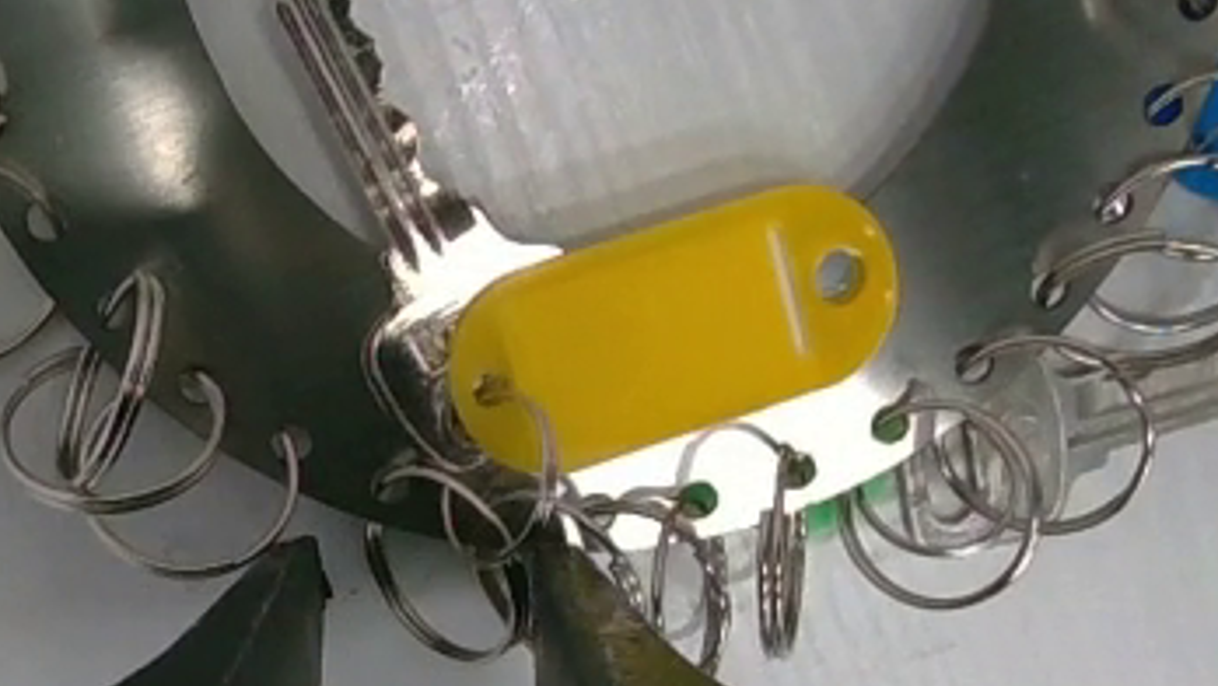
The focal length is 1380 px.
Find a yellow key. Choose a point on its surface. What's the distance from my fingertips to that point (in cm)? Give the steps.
Where the fingertips would meet: pixel (396, 582), depth ≈ 14.9 cm
Yellow key: pixel (684, 327), depth ≈ 14.5 cm
Forward = object depth - fingertip depth = 14.5 - 14.9 = -0.4 cm
Right of the fingertips ≈ 3.0 cm
Down from the fingertips ≈ -2.7 cm
Total distance = √(forward² + right² + down²) = √((-0.4)² + 3.0² + (-2.7)²) = 4.1 cm
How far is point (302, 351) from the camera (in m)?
0.147
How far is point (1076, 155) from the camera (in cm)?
15.0
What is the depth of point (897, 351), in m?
0.155
